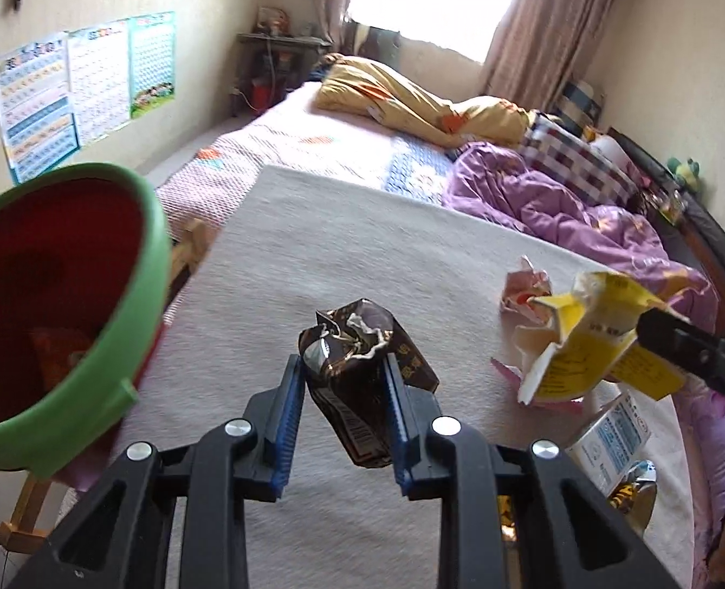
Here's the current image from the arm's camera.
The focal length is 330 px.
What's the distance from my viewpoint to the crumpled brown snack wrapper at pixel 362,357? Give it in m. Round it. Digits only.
0.11

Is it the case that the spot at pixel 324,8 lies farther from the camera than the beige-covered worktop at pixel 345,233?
yes

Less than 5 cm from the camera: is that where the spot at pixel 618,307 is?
no

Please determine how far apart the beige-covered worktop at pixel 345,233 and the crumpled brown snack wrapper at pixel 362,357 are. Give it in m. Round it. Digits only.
0.20

